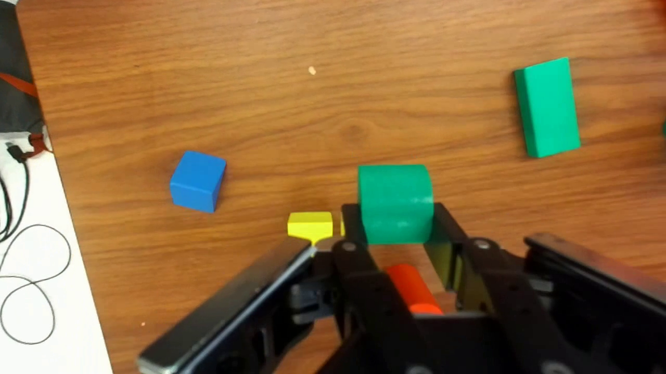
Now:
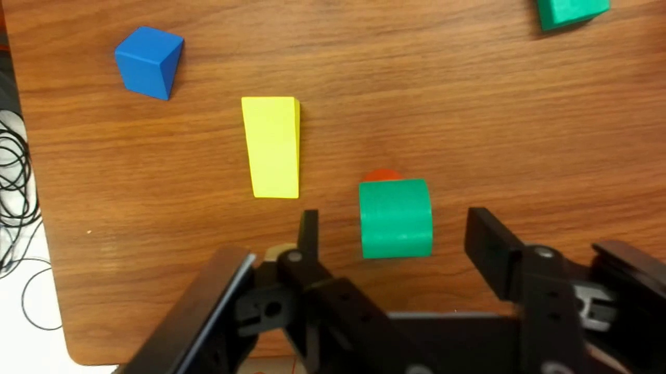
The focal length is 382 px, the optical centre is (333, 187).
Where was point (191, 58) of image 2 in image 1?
[233, 177]
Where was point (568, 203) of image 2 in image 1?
hidden
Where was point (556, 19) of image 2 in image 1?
[540, 154]
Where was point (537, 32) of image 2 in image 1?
[523, 156]
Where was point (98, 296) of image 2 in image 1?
out of view
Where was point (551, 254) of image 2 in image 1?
on the gripper
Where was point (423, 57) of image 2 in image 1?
[433, 175]
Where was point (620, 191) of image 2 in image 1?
hidden
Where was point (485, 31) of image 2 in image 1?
[483, 155]
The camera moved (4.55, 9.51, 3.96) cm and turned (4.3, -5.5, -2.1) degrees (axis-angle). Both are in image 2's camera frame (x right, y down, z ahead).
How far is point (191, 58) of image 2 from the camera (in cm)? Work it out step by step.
In image 1: (233, 177)
Lens distortion: small
With the camera's turn undone = (233, 177) rotated by (-4.3, 5.5, 2.1) degrees = (271, 203)
Parallax in y = 203 − 58 = 145 px
Pixels from centre = 203 − 187 = 16 px
Depth = (focal length × move down − pixels from centre × move ahead) / parallax = (382 × 9.51 − 16 × 3.96) / 145 = (3632.82 − 63.36) / 145 = 3569.46 / 145 = 24.6 cm
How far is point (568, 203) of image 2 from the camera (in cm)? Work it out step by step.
In image 1: hidden, so can't triangulate
Depth ≈ 23.7 cm
